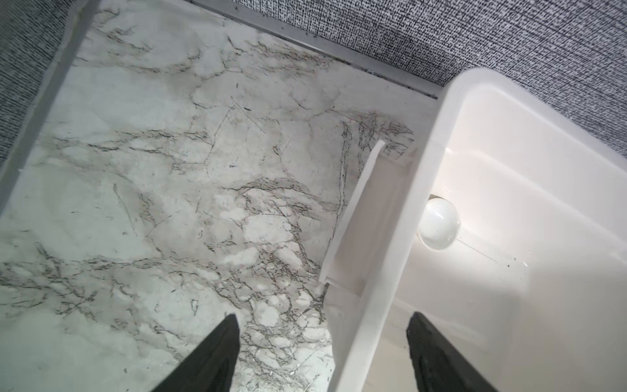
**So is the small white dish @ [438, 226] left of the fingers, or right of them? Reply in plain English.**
Right.

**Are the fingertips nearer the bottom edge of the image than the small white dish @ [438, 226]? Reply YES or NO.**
YES.

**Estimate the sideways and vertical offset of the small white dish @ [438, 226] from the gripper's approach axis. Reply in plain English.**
The gripper should go 16.8cm to the right and 8.2cm down.

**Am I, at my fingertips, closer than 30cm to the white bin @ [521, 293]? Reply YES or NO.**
NO

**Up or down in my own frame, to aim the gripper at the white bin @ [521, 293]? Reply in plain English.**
For pointing at the white bin @ [521, 293], the required vertical shift in the gripper frame is down.

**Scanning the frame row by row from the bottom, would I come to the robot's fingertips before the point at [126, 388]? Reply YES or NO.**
NO.

